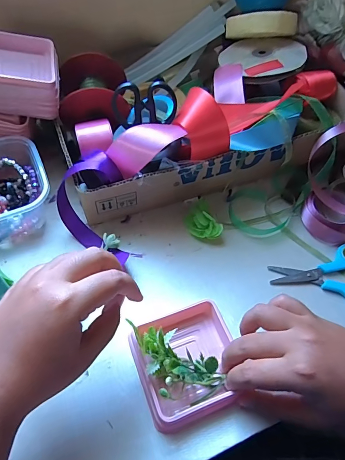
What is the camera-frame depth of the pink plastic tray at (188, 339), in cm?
30.0
